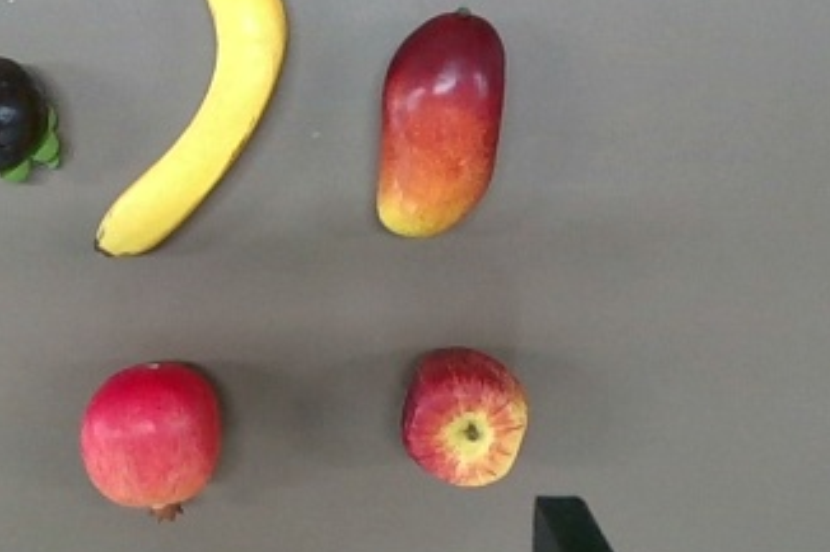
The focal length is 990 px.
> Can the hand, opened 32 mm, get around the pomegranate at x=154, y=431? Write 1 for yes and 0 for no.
0
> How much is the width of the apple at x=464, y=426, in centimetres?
6.5 cm.
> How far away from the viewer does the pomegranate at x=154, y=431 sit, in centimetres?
51.9 cm.
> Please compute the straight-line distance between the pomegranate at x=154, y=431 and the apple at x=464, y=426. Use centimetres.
16.3 cm.
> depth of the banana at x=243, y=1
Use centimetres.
51.5 cm.
